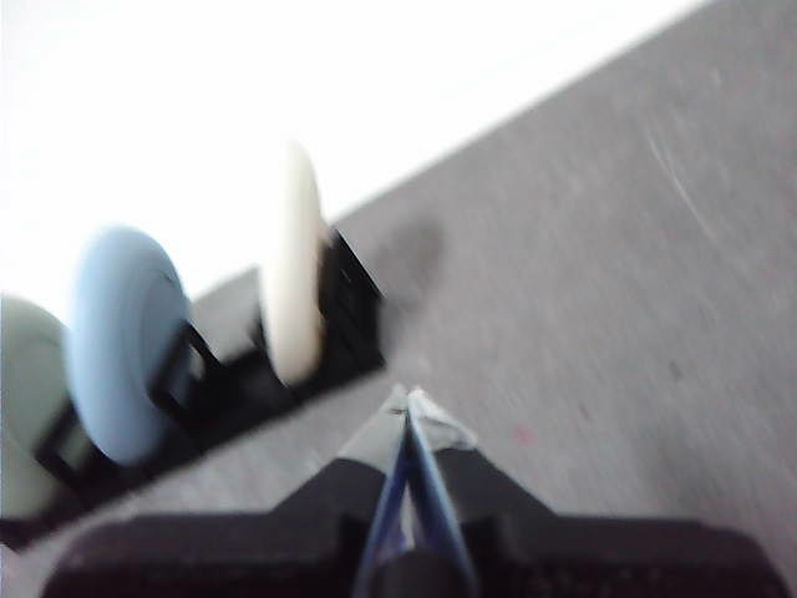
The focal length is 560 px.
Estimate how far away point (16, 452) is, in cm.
47.6
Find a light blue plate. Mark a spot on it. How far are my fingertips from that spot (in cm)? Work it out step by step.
Where the fingertips would meet: at (407, 405), depth ≈ 13.4 cm
Light blue plate: at (128, 304), depth ≈ 43.4 cm
Ahead = object depth - fingertip depth = 43.4 - 13.4 = 30.0 cm
Right of the fingertips ≈ -21.5 cm
Down from the fingertips ≈ -2.0 cm
Total distance = sqrt(ahead^2 + right^2 + down^2) = sqrt(30.0^2 + (-21.5)^2 + (-2.0)^2) = 37.0 cm
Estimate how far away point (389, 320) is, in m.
0.505
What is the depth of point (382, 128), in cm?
76.6
